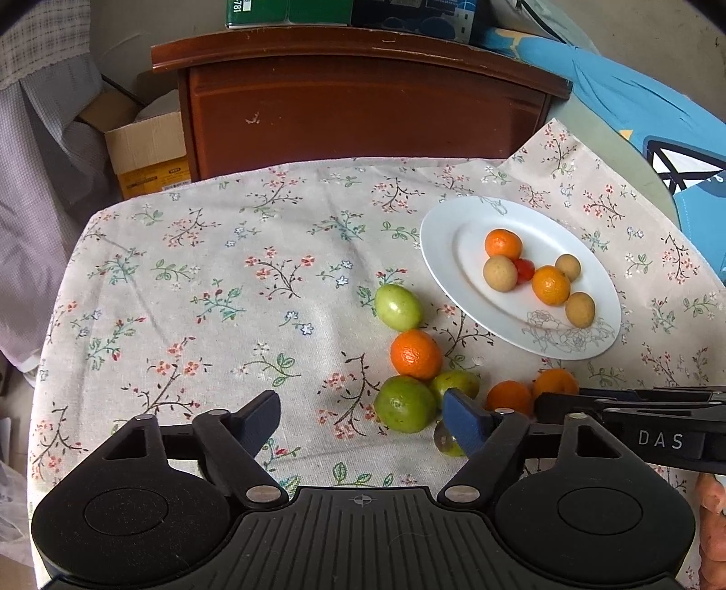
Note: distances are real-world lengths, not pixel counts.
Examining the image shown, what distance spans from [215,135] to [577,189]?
430 mm

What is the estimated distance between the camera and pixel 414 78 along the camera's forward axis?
29.4 cm

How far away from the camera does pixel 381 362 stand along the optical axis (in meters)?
0.209

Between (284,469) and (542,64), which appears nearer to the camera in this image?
(284,469)

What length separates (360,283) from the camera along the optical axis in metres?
0.249

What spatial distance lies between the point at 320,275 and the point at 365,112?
201 millimetres

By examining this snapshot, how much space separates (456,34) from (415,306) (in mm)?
509

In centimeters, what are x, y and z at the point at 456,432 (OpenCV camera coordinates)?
(3.6, 4.6, 12.3)

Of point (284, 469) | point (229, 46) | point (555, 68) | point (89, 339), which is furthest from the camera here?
point (555, 68)

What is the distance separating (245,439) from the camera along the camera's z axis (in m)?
0.105

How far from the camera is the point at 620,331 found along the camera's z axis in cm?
24.4

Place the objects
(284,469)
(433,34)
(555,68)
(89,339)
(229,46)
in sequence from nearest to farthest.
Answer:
(284,469) < (89,339) < (229,46) < (555,68) < (433,34)

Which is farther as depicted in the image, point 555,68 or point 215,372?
point 555,68

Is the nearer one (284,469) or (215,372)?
(284,469)

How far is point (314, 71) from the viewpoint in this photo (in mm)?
264

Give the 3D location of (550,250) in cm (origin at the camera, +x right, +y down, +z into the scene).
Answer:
(19.3, -6.5, 30.8)

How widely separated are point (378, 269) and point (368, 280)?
0.64 inches

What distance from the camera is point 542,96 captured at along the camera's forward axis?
0.340 metres

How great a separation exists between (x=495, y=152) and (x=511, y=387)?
35.7 cm

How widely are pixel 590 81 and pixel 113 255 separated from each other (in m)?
0.574

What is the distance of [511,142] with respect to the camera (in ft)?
1.284

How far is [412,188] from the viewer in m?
0.335

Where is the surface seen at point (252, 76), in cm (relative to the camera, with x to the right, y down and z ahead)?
(-10.6, -22.4, 25.0)
